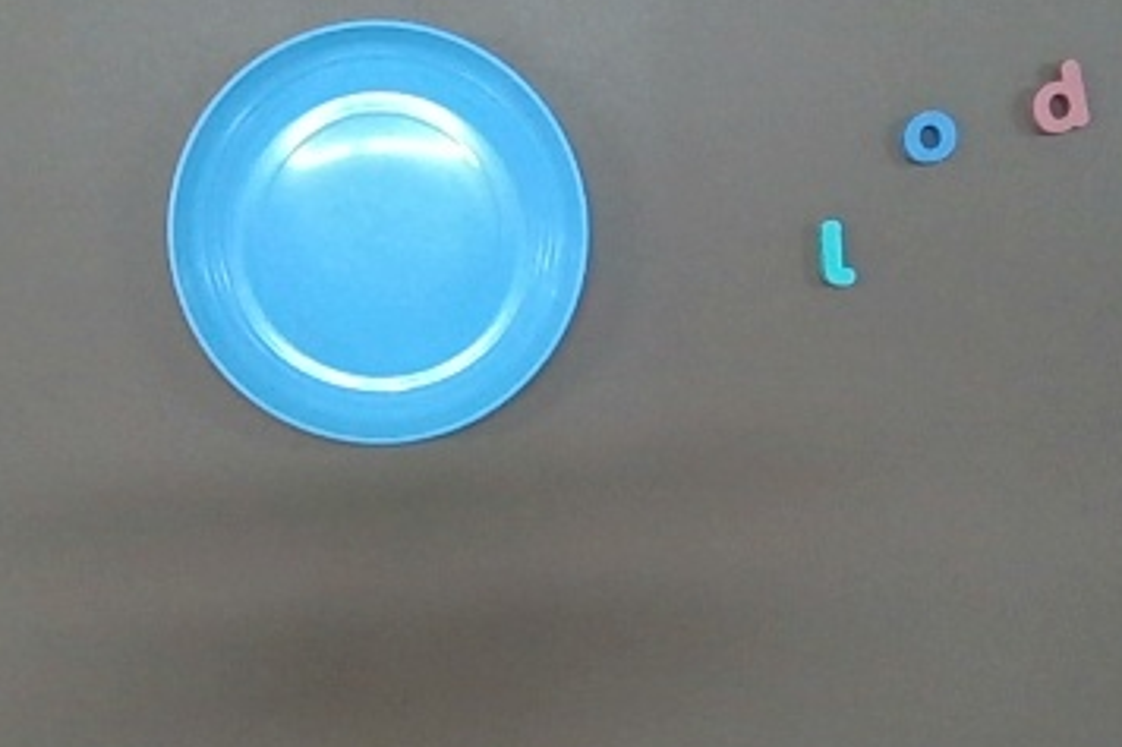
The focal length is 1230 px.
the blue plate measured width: 19.7 cm.
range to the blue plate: 59.1 cm.
